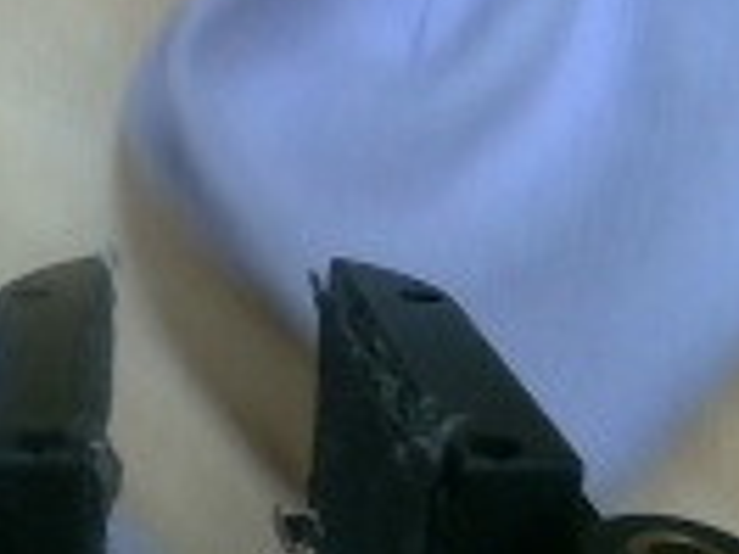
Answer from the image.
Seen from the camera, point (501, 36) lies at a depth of 176 mm.
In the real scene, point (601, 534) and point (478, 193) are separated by 94 mm, point to point.
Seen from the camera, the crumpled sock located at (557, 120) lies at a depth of 173 mm.
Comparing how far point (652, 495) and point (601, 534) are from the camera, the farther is point (652, 495).
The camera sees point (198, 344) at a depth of 153 mm.
